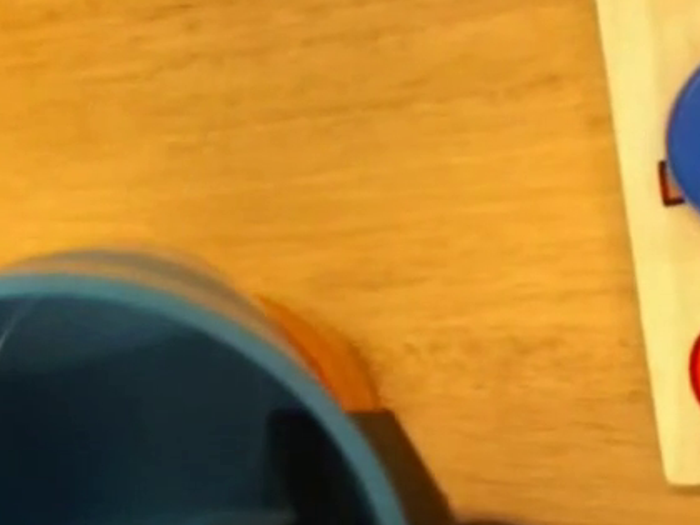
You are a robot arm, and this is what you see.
> Could you estimate how far point (377, 219) is from the camera (centimetres)? A rough figure will do. Don't use digits.
Twenty-eight centimetres
> Let me know the depth of point (149, 72). (Unit: centimetres) A rough figure will do. Don't use digits.
Twenty-nine centimetres
> What's the depth of point (144, 230) in this frame (centimetres)? A rough figure will do. Don't use digits.
Twenty-nine centimetres
> Would point (554, 524) be more than 10 centimetres from the camera in this shot?
Yes
> What's the distance to point (440, 285) from the camera position (centimetres)? A rough figure will do. Don't use digits.
Twenty-eight centimetres
> Looking at this photo, what's the depth of point (565, 309) (centimetres)? A rough figure will do. Don't use digits.
Twenty-seven centimetres
> how far point (377, 219) from point (554, 524)
(Unit: centimetres) A rough figure will do. Don't use digits.
Eight centimetres
